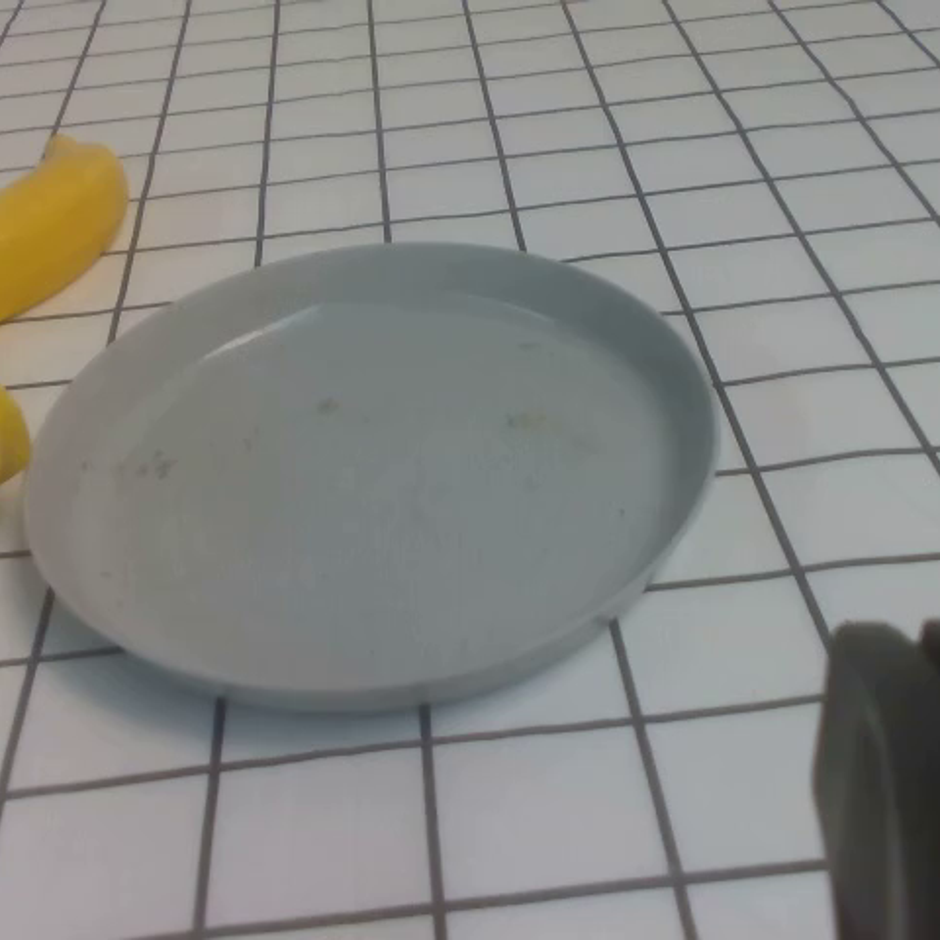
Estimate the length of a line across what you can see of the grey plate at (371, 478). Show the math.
Physical size ≈ 18.0 cm
Edge pixels: (28, 476), (709, 476)
Size in pixels = 709 − 28 = 681 px
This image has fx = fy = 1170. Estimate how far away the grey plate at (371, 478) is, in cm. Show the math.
Distance = focal length × physical size / size in pixels = 1170 × 18.0 / 681 = 30.9 cm
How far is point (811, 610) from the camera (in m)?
0.287
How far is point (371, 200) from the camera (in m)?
0.451
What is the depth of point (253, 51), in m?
0.564
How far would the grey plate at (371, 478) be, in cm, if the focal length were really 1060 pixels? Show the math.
Distance = focal length × physical size / size in pixels = 1060 × 18.0 / 681 = 28.0 cm
